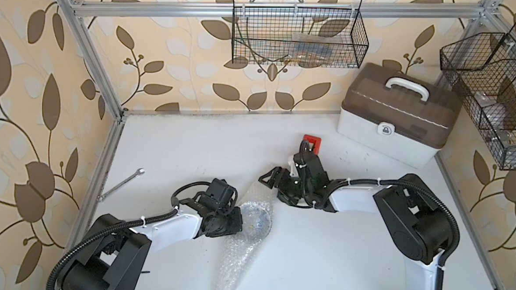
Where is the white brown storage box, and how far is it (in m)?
(405, 117), 0.931 m
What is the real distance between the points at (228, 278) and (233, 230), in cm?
11.4
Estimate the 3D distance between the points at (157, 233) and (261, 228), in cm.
43.2
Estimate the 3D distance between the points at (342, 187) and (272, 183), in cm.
23.3
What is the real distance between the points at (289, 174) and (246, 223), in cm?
18.0
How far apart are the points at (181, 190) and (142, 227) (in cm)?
35.5
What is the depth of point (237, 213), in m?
0.829
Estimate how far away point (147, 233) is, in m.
0.499
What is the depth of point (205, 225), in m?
0.671
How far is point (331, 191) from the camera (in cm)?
72.1
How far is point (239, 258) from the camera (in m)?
0.809
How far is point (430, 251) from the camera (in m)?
0.524
